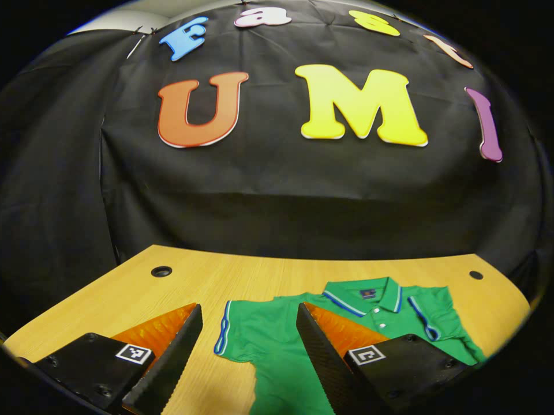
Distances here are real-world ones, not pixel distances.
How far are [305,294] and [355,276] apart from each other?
0.449 feet

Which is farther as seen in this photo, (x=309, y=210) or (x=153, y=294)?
(x=309, y=210)

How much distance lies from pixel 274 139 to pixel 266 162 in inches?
2.57

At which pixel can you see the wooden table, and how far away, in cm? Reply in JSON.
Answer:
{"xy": [132, 293], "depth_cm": 24.7}

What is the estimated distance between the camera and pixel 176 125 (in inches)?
15.52

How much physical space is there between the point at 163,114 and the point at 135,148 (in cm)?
14.3

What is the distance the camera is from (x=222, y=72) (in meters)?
0.379

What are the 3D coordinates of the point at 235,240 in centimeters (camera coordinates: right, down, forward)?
(-10.5, 9.5, 45.7)

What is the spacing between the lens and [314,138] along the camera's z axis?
40.8 centimetres

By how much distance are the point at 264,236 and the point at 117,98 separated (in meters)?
0.734

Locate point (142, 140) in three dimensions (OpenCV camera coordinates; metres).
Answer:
(-0.372, -0.228, 0.395)

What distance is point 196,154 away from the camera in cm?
41.7

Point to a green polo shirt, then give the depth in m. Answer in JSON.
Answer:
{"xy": [276, 346], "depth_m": 0.184}

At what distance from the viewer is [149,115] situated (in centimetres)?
38.8

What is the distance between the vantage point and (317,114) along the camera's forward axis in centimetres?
38.8

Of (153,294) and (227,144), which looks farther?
(227,144)

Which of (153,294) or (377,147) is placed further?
(377,147)

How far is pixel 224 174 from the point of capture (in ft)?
1.399

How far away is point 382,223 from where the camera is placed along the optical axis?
436 millimetres
